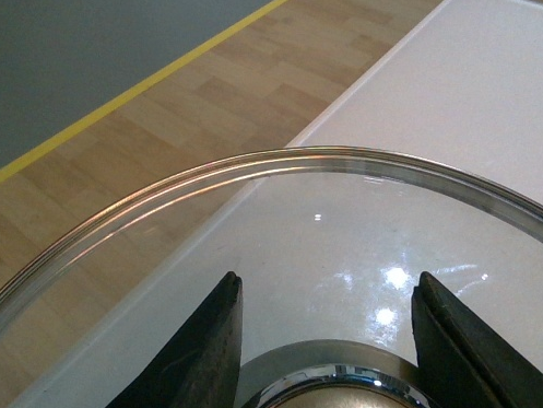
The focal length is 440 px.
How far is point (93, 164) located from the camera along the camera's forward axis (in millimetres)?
1430

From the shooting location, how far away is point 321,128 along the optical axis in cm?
35.3

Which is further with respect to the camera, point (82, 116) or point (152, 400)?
point (82, 116)

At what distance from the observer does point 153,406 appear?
0.064 meters

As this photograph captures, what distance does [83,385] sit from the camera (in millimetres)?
250

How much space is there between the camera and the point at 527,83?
38.9cm

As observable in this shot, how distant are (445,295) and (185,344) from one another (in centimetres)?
5.2

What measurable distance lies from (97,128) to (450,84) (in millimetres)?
1403

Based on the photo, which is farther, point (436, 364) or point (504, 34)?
point (504, 34)

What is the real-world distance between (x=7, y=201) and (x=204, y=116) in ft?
2.240

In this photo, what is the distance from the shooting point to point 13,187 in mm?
1373

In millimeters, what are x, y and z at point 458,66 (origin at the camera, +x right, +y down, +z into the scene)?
(179, -132, 408)

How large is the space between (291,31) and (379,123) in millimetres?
1761

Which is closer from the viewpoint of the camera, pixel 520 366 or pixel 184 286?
pixel 520 366

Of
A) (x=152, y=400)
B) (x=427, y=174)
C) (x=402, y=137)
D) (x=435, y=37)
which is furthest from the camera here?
(x=435, y=37)

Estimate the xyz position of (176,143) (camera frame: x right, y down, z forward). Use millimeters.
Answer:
(-322, -205, 1490)

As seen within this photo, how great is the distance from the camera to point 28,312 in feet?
0.575

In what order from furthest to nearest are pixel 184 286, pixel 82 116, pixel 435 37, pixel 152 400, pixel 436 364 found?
pixel 82 116 > pixel 435 37 > pixel 184 286 > pixel 436 364 > pixel 152 400

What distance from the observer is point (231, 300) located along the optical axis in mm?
90

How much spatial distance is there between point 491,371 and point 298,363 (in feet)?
0.106

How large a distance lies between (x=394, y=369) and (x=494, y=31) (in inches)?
18.71

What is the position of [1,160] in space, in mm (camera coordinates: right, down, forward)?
(-885, -144, 1448)

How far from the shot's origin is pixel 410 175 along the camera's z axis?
0.538ft
